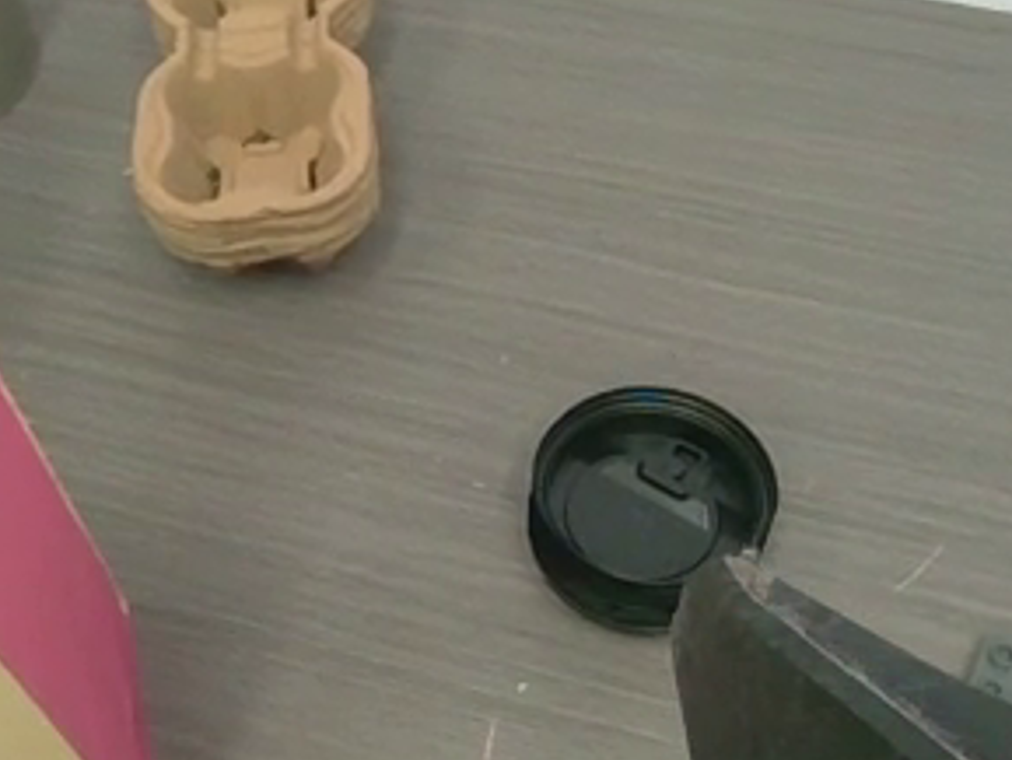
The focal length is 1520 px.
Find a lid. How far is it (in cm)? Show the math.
Location: (649, 467)
Edge pixels: (547, 581), (733, 417)
Span in pixels = √((733 − 547)² + (581 − 417)²) = 248 px
Physical span ≈ 9.9 cm
Distance = focal length × physical span / span in pixels = 1520 × 9.9 / 248 = 60.7 cm
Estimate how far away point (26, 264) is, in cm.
73.6
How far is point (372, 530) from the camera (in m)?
0.639
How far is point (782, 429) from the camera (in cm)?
64.2
